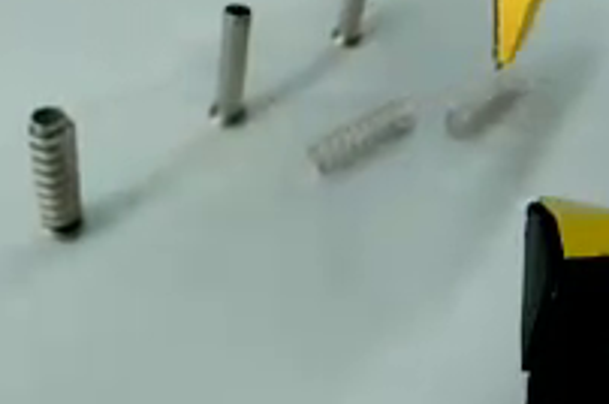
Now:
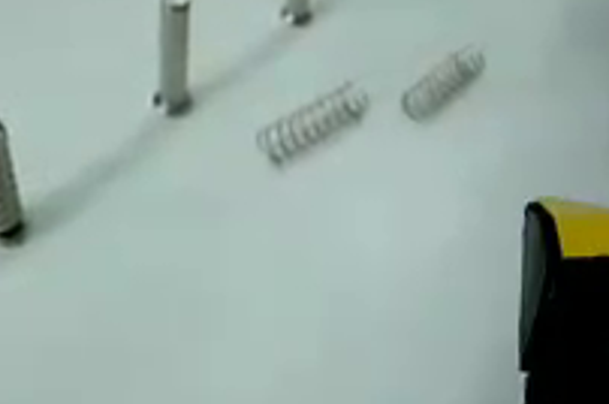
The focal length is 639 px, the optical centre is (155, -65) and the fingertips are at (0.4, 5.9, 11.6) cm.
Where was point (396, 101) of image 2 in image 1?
[441, 120]
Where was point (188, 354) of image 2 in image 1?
[233, 350]
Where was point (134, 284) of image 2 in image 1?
[185, 282]
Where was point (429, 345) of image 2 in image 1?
[460, 353]
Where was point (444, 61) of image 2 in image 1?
[489, 84]
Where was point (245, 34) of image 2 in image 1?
[299, 52]
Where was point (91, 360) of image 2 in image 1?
[141, 352]
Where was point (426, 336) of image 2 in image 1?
[458, 344]
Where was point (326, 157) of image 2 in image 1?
[372, 171]
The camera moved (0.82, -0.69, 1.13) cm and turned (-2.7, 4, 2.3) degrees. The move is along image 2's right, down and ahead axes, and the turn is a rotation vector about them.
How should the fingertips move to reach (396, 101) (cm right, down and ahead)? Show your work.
In image 1: (441, 120)
Lens distortion: too large to triangulate
Depth by eye ≈ 27.3 cm
Right of the camera ≈ 11.1 cm
Down from the camera ≈ 7.6 cm
Offset = (right, down, depth) - fingertips = (11.1, 7.6, 27.3) - (0.4, 5.9, 11.6) = (10.7, 1.7, 15.7) cm
Between the fingers? no
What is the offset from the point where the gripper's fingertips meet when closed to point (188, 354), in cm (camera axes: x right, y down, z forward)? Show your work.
In image 1: (233, 350)
Lens distortion: significant, but it mostly cancels in the depth
Corrected for the turn = (233, 350) rotated by (2.7, -4, -2.3) degrees = (202, 303)
Disparity in y = 303 - 354 = -51 px
Pixels from centre = 303 - (-65) = 368 px
Depth = (focal length · move down - pixels from centre · move ahead) / disparity = (639 · (-0.69) - 368 · 1.13) / (-51) = (-440.91 - 415.84) / (-51) = -856.75 / (-51) = 16.8 cm
Right of the camera ≈ 1.0 cm
Down from the camera ≈ 13.0 cm
Offset = (right, down, depth) - fingertips = (1.0, 13.0, 16.8) - (0.4, 5.9, 11.6) = (0.6, 7.1, 5.2) cm
Between the fingers? no
